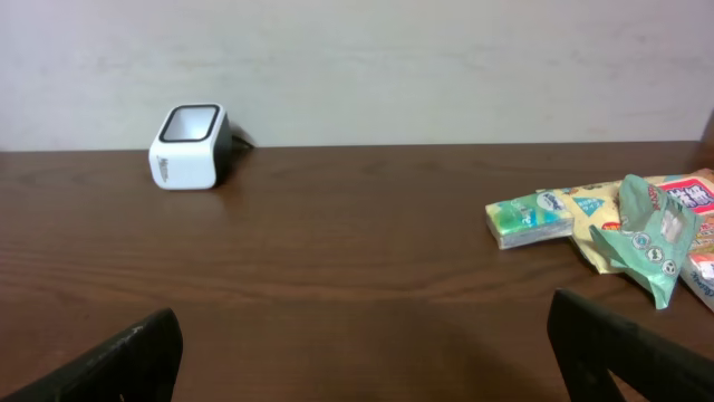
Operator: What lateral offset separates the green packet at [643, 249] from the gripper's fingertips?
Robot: It's 10.0 inches to the right.
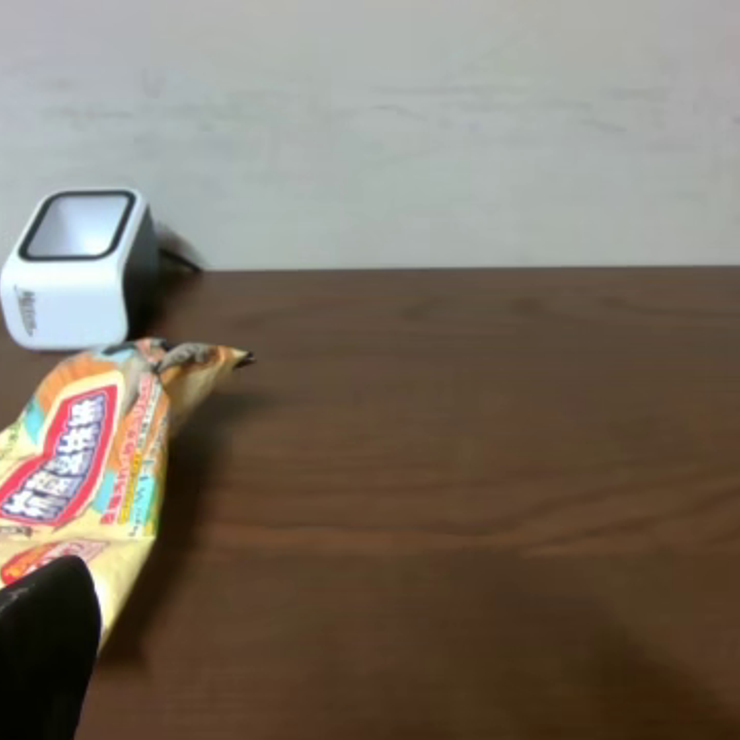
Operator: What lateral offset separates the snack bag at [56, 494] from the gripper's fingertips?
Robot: It's 6.7 inches to the left.
